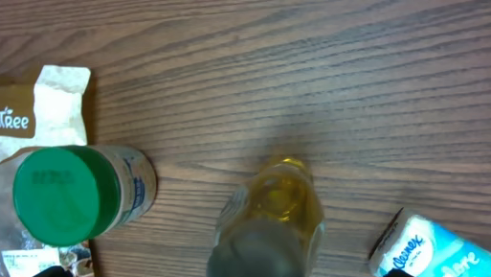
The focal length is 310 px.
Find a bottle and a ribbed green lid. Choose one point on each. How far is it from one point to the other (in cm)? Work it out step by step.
Bottle: at (271, 228), depth ≈ 10.3 cm
Ribbed green lid: at (67, 193), depth ≈ 19.6 cm
Difference in the image plane ≈ 11.8 cm
Depth difference = 19.6 - 10.3 = 9.3 cm
Straight-line distance = sqrt(difference in the image plane^2 + depth difference^2) = sqrt(11.8^2 + 9.3^2) = 15.0 cm
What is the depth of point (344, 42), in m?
0.233
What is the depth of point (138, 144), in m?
0.275
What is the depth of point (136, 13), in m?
0.265
